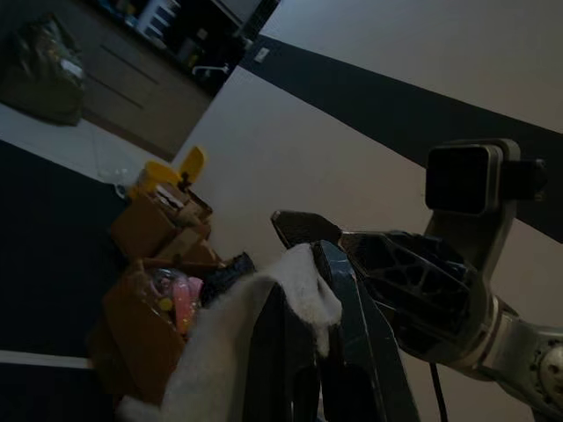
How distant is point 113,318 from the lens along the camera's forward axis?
860 millimetres

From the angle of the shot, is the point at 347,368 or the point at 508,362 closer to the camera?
the point at 347,368

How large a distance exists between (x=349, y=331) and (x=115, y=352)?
37.57 inches

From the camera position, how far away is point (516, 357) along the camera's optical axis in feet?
0.76

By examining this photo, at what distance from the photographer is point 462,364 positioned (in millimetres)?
222

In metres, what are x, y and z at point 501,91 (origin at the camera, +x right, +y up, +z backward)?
(0.519, 0.282, -0.858)

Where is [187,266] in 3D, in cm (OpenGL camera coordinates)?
(-26.7, -15.7, -97.5)

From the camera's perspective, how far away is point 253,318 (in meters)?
0.08

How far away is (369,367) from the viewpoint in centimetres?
6.3

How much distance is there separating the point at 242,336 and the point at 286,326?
0.02 m

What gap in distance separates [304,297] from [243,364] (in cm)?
2.0

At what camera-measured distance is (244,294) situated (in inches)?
3.28

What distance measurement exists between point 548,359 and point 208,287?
2.729 feet

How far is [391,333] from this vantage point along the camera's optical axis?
72mm

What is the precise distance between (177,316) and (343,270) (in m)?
0.83

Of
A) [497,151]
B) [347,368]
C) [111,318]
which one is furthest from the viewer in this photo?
[111,318]

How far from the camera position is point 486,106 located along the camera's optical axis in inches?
34.18

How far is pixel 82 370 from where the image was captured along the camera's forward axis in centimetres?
89.3

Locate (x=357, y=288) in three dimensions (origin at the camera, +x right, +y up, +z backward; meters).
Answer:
(0.016, -0.018, -0.081)

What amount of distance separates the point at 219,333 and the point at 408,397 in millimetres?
42

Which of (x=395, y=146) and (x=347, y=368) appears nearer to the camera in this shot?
(x=347, y=368)

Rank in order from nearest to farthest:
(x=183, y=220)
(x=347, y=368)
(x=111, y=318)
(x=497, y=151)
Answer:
(x=347, y=368), (x=497, y=151), (x=111, y=318), (x=183, y=220)

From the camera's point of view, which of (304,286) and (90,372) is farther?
(90,372)
